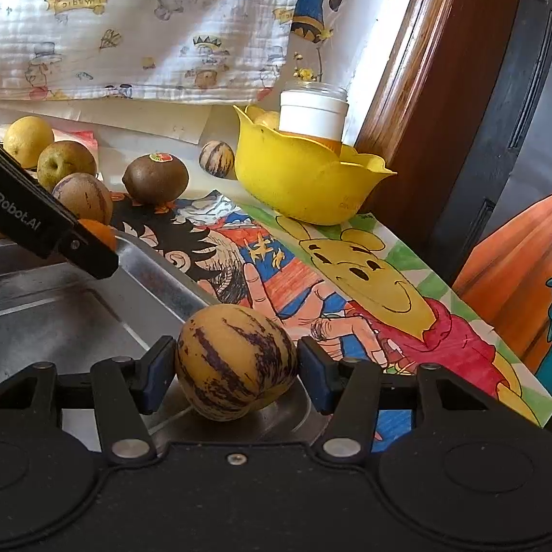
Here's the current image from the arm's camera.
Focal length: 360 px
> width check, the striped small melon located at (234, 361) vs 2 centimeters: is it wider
Yes
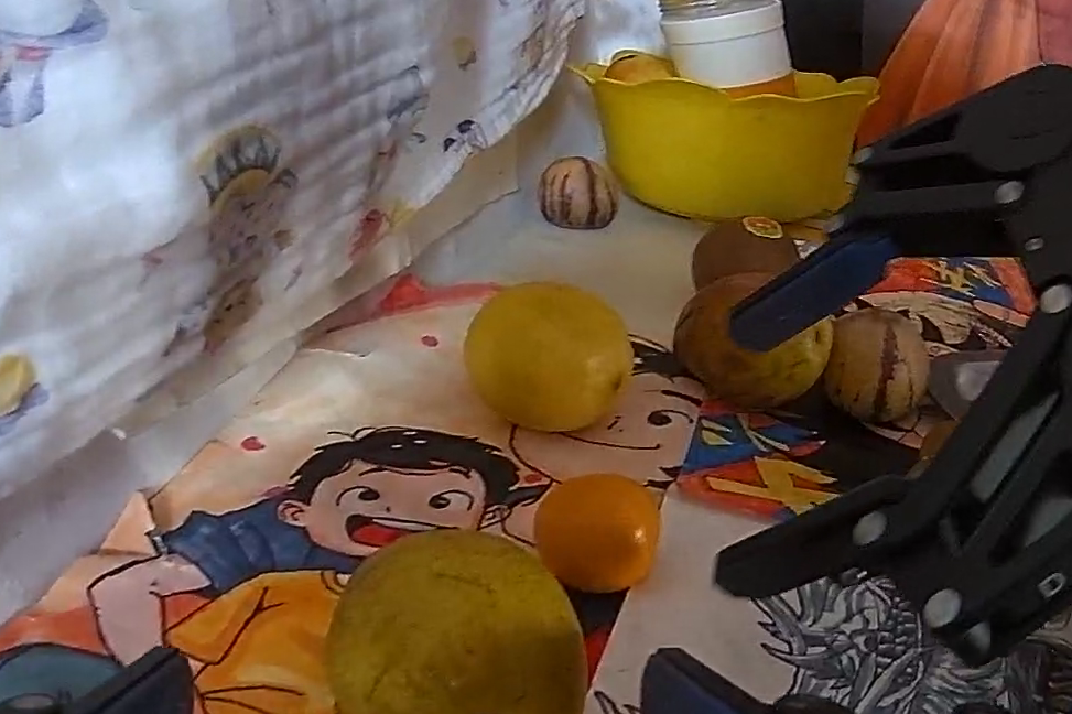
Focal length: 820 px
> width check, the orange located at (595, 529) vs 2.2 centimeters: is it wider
Yes
